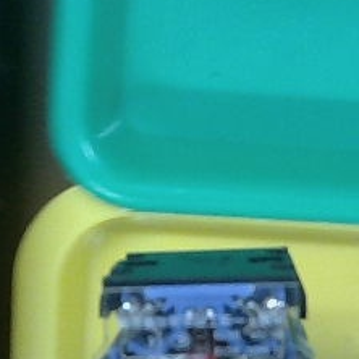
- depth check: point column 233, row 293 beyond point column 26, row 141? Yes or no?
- no
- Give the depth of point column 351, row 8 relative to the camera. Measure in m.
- 0.252 m
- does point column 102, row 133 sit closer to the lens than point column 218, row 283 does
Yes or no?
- no
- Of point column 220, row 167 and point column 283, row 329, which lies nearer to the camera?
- point column 283, row 329
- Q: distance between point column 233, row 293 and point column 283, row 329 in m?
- 0.010 m
